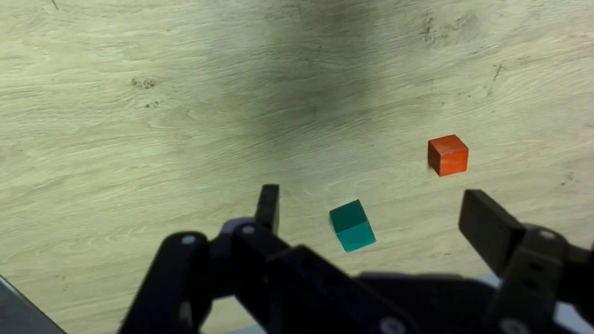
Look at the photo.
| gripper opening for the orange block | 5.3 centimetres |
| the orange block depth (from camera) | 45.3 centimetres |
